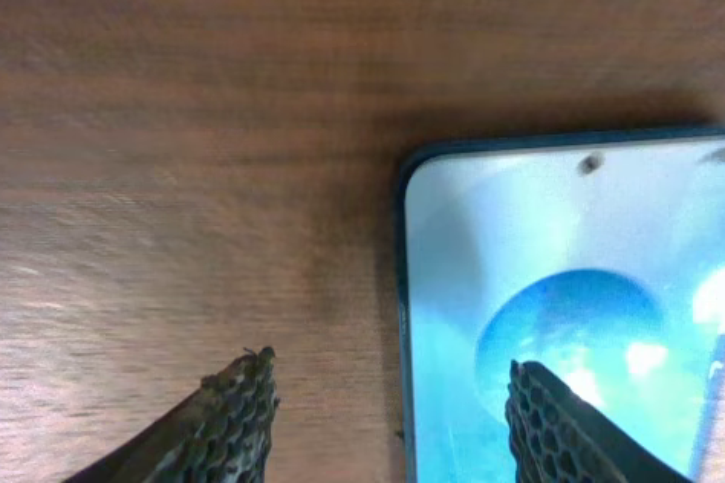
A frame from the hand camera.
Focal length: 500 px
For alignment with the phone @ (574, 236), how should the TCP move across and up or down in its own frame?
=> Right by 3.7cm; up by 2.2cm.
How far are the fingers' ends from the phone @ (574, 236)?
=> About 4.7cm.
